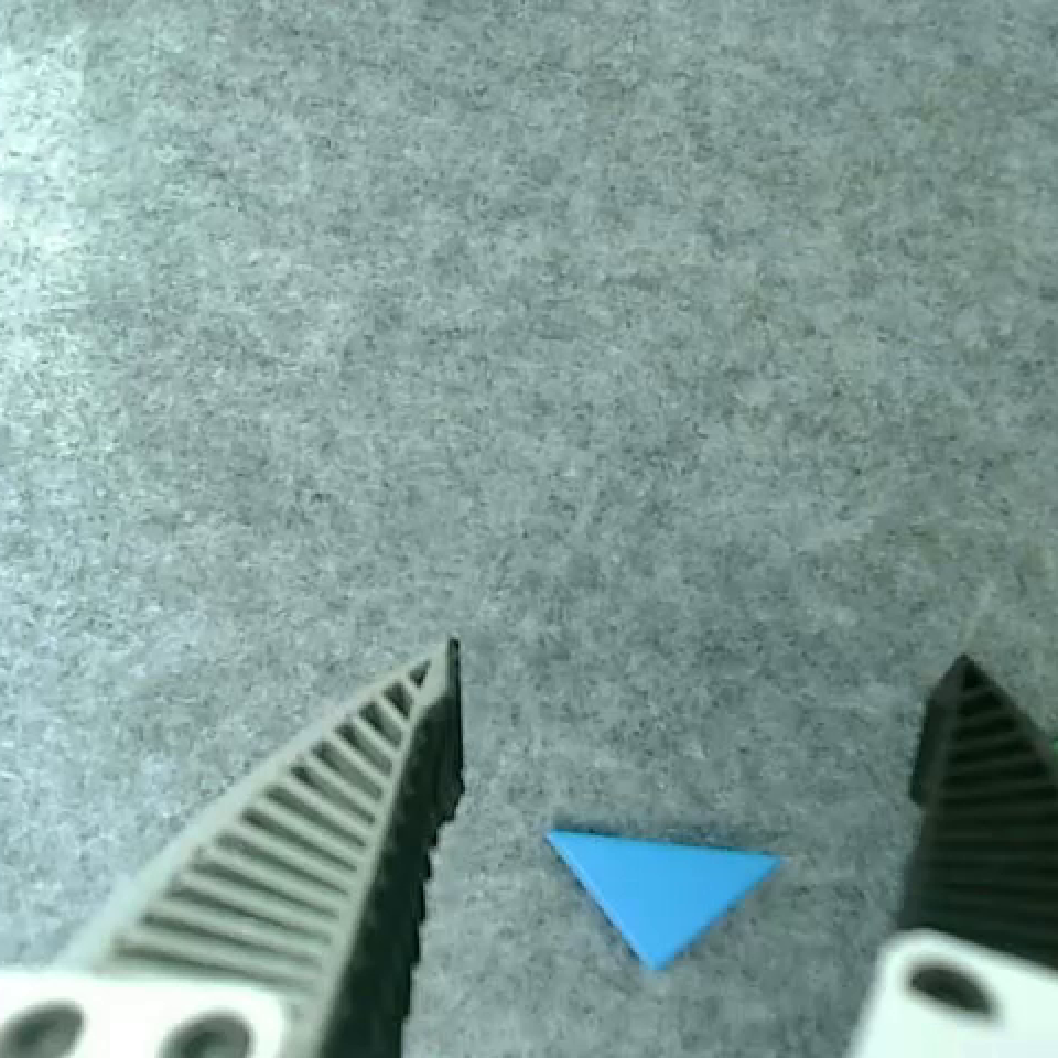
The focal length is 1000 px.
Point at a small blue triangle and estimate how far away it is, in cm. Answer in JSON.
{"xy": [657, 889], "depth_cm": 17.7}
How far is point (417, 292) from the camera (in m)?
0.189
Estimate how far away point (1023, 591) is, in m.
0.198
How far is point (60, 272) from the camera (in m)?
0.186
